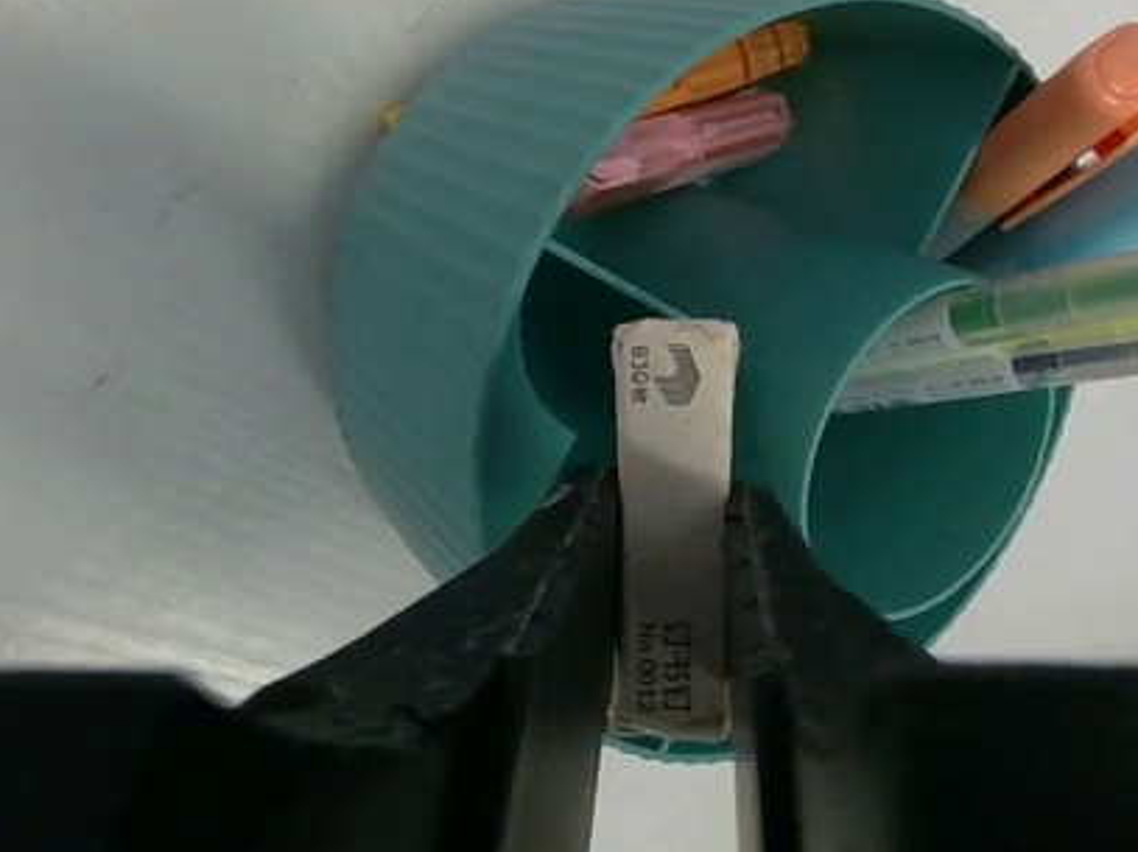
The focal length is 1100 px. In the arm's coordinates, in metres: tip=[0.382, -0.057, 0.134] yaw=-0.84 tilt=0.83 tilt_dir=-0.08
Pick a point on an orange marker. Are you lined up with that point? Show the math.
Orange marker: pixel (1089, 115)
Where the gripper would land, going straight down: (668, 501)
Error right in the picture ≈ 0.085 m
Error up in the picture ≈ 0.046 m
Picture right, in the arm's axes = (cos(yaw), sin(yaw)) = (cos(-0.84), sin(-0.84)) = (0.667, -0.745)
Picture up, in the arm's axes = (-sin(yaw), cos(yaw)) = (0.745, 0.667)
Move = error right × picture right + error up × picture up = 0.085 × (0.667, -0.745) + 0.046 × (0.745, 0.667) = (0.091, -0.033) m
New position = tip + move = (0.382, -0.057) + (0.091, -0.033) = (0.473, -0.090) m
Distance to move = √(0.091² + (-0.033)²) = 0.097 m
Lined up (within 0.02 m)? 0.097 ≥ 0.02, so no
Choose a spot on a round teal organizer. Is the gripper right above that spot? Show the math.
Round teal organizer: pixel (479, 300)
Where the gripper would land, going straight down: (668, 501)
Error right in the picture ≈ -0.010 m
Error up in the picture ≈ 0.022 m
Picture right, in the arm's axes = (cos(yaw), sin(yaw)) = (cos(-0.84), sin(-0.84)) = (0.667, -0.745)
Picture up, in the arm's axes = (-sin(yaw), cos(yaw)) = (0.745, 0.667)
Move = error right × picture right + error up × picture up = -0.010 × (0.667, -0.745) + 0.022 × (0.745, 0.667) = (0.010, 0.022) m
New position = tip + move = (0.382, -0.057) + (0.010, 0.022) = (0.392, -0.035) m
Distance to move = √(0.010² + 0.022²) = 0.024 m
Lined up (within 0.02 m)? 0.024 ≥ 0.02, so no
